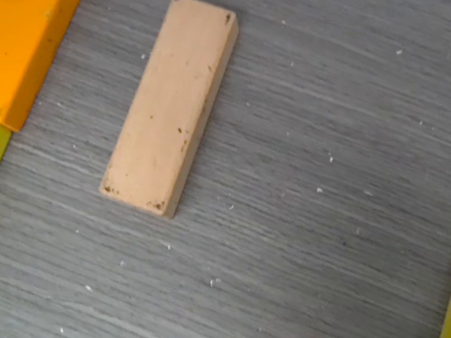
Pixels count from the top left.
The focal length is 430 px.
What's the end-to-end length of the tan block at (x=169, y=112) (millimetres)? No need to be exact. ~90 millimeters
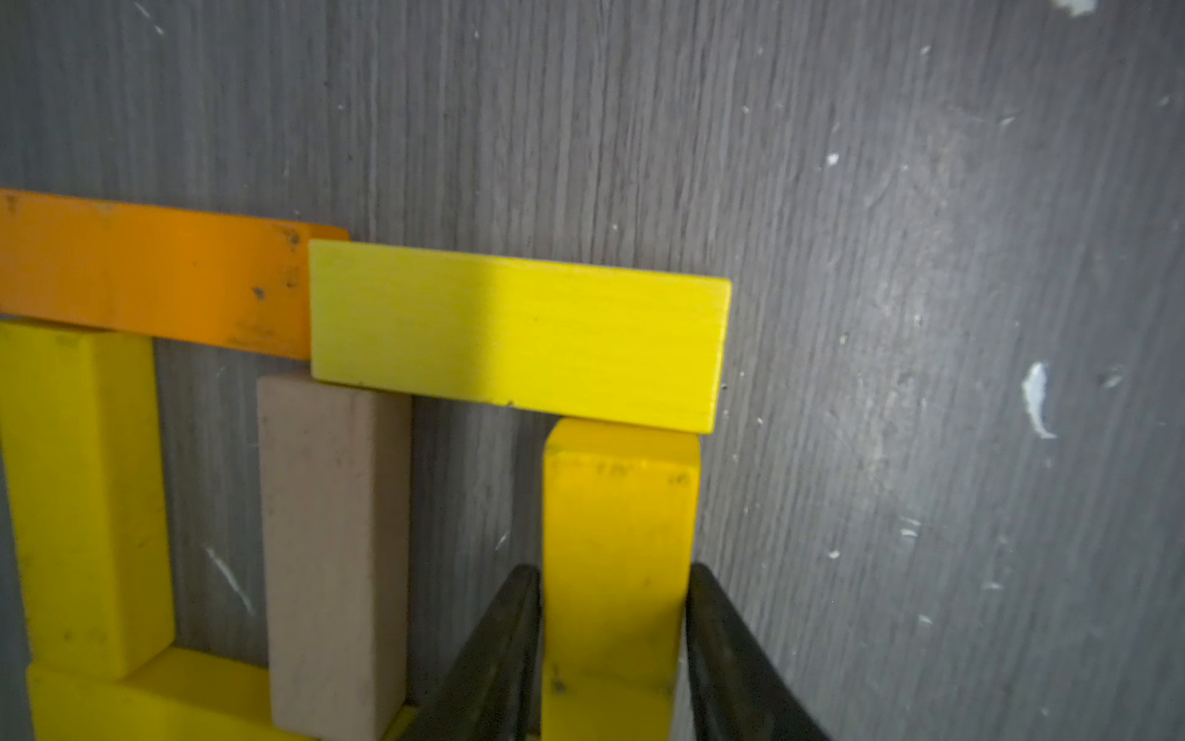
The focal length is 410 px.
What's the end-to-end length of the yellow block at (x=577, y=341) (millimetres)? No need to be exact. ~87 millimeters
